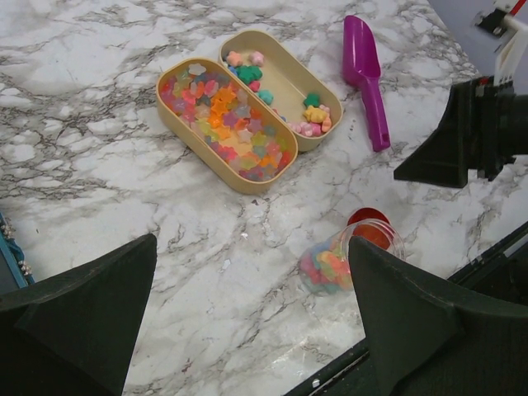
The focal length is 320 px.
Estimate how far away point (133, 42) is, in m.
0.445
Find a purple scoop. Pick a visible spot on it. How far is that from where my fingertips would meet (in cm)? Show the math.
Where the fingertips would meet: at (252, 243), depth ≈ 14.9 cm
Purple scoop: at (361, 70), depth ≈ 52.0 cm
Forward = object depth - fingertip depth = 52.0 - 14.9 = 37.1 cm
Right of the fingertips ≈ 16.0 cm
Down from the fingertips ≈ -23.1 cm
Distance = sqrt(forward^2 + right^2 + down^2) = sqrt(37.1^2 + 16.0^2 + (-23.1)^2) = 46.5 cm
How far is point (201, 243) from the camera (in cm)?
37.6
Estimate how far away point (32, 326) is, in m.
0.070
